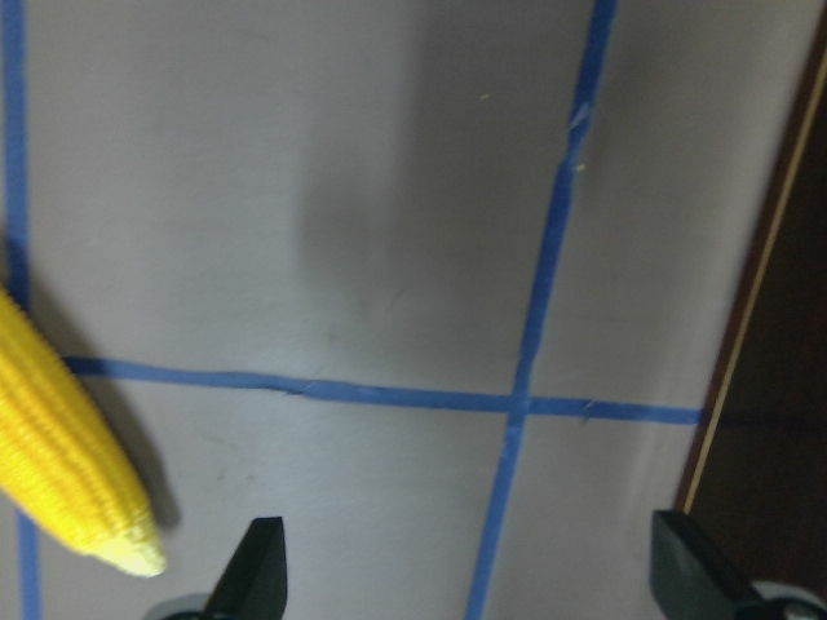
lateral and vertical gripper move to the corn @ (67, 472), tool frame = left by 16.1 centimetres; down by 2.1 centimetres
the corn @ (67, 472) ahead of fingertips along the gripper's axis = 9.1 centimetres
